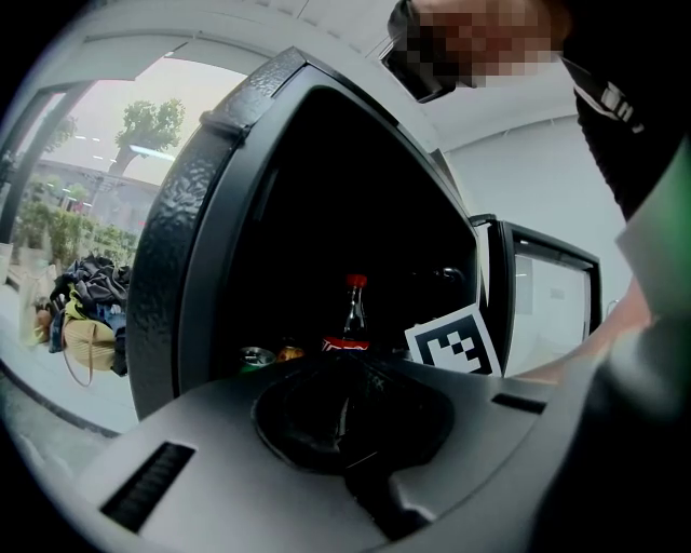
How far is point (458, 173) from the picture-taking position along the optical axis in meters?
1.439

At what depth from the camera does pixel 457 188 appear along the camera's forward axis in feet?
2.063

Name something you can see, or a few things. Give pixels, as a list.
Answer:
- open fridge (323,215)

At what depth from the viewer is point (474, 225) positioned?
0.767 ft

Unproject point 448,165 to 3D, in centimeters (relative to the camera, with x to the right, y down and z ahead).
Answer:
(54.9, -57.9, 69.5)

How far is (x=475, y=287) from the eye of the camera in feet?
0.759

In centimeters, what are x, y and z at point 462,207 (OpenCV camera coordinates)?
(17.0, -9.6, 19.9)

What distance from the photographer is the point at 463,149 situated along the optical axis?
1.383 meters

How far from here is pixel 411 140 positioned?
122 millimetres

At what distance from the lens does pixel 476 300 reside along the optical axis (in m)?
0.226

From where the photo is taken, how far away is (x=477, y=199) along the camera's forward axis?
1252 millimetres
